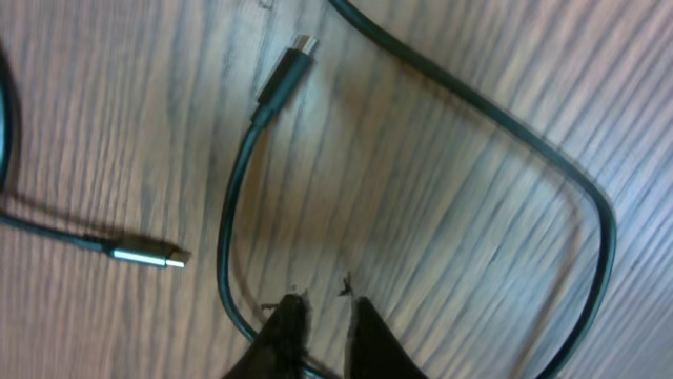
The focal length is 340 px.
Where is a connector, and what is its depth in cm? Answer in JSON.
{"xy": [296, 62], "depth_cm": 12.3}
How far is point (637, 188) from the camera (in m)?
0.13
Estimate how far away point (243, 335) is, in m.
0.16
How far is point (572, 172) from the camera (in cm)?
13.3
